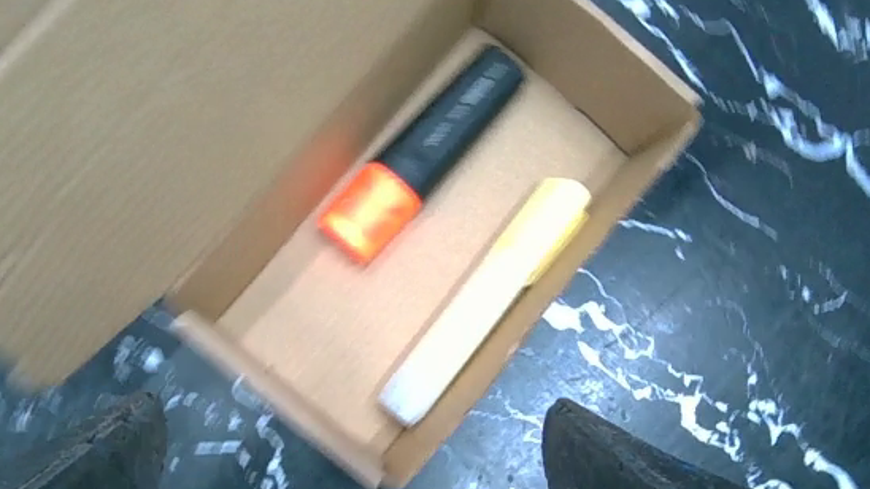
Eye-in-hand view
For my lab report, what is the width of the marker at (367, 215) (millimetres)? Approx. 25 mm.
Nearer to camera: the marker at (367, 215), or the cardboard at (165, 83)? The cardboard.
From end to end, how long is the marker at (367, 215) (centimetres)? Approx. 10.6 cm.
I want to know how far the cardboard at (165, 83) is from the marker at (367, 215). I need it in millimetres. Approx. 101 mm.
